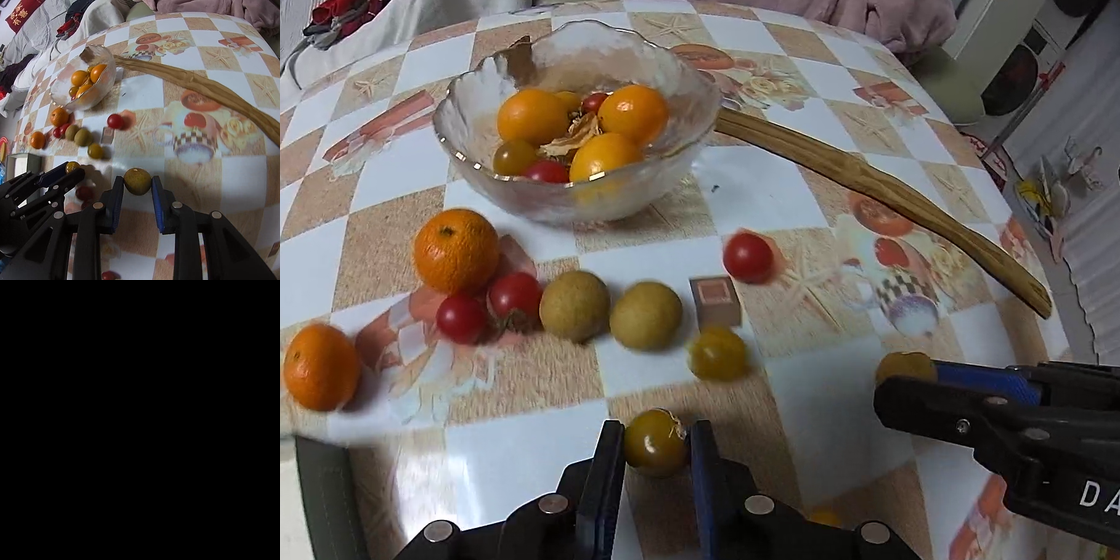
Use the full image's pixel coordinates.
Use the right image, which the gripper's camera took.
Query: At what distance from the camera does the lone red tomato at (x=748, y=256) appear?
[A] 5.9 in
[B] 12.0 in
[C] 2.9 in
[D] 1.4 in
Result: A
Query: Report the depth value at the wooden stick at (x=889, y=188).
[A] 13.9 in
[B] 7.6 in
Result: B
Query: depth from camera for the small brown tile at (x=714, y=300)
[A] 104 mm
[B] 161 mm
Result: B
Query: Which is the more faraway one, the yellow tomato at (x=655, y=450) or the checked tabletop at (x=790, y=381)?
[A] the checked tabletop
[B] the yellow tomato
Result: A
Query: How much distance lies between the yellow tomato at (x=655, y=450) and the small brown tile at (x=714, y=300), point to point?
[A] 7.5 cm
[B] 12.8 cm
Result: A
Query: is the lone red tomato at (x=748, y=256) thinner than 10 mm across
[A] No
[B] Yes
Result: A
